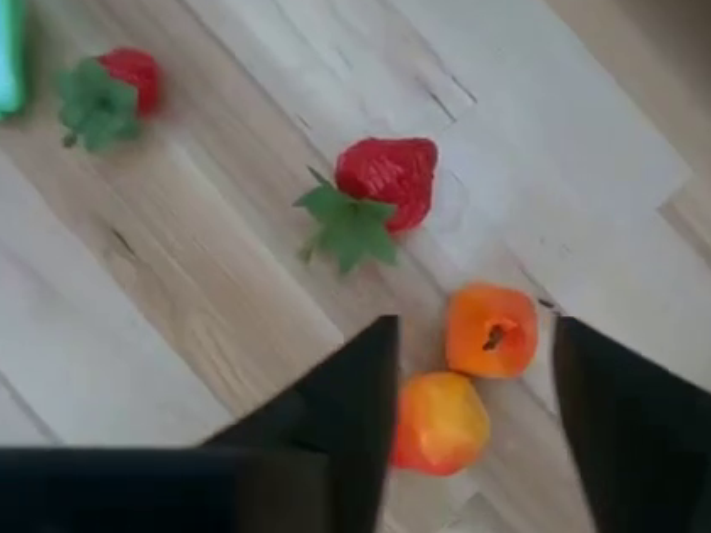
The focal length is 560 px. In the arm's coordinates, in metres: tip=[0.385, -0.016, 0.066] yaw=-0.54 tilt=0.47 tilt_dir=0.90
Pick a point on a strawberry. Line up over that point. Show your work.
Strawberry: at (386, 176)
Where the gripper would land: (446, 328)
Offset right in the picture: about -0.018 m
Offset up in the picture: about 0.044 m
Picture right, in the arm's axes = (cos(yaw), sin(yaw)) = (cos(-0.54), sin(-0.54)) = (0.858, -0.514)
Picture up, in the arm's axes = (-sin(yaw), cos(yaw)) = (0.514, 0.858)
Move = offset right * picture right + offset up * picture up = -0.018 * (0.858, -0.514) + 0.044 * (0.514, 0.858) = (0.007, 0.047) m
New position = tip + move = (0.385, -0.016) + (0.007, 0.047) = (0.392, 0.031) m
Length of the move = sqrt(0.007^2 + 0.047^2) = 0.048 m
Lined up before moving (within 0.02 m)? 0.048 >= 0.02, so no
